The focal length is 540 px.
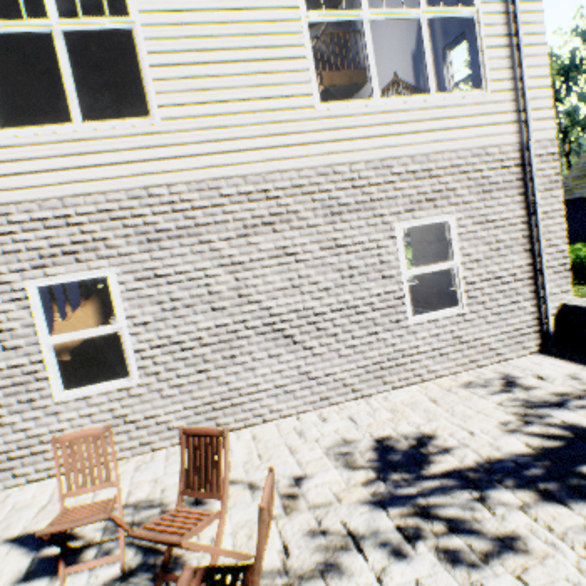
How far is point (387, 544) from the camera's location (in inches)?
166

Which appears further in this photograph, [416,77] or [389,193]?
[416,77]

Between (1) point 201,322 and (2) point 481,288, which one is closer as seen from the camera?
(1) point 201,322

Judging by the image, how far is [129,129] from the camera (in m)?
7.34

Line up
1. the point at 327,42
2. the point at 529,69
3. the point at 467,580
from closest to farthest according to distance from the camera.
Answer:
the point at 467,580, the point at 529,69, the point at 327,42

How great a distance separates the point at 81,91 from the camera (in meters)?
13.4

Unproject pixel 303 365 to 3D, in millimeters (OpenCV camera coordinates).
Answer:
(208, 1087, 7949)

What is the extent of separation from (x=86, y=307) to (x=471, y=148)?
6.11 meters

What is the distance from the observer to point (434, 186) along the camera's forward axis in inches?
322

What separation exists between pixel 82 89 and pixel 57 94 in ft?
2.07

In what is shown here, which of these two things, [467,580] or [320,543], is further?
[320,543]

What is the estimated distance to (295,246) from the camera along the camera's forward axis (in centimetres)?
782

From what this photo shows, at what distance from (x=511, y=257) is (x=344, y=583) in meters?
6.29

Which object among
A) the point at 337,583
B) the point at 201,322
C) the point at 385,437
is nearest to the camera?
the point at 337,583

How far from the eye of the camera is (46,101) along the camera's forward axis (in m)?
13.9

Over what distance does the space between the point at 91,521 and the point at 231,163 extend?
480 cm

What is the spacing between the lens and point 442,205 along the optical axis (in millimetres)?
8214

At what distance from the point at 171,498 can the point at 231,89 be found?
17.2 feet

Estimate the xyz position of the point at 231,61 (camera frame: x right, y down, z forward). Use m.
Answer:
(-0.77, -3.12, 7.53)

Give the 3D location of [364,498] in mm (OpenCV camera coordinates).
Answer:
(709, 1984, 5061)

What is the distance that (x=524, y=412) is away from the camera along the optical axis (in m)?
6.28

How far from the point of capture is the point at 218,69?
24.6 ft

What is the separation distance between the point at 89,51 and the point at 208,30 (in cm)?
471
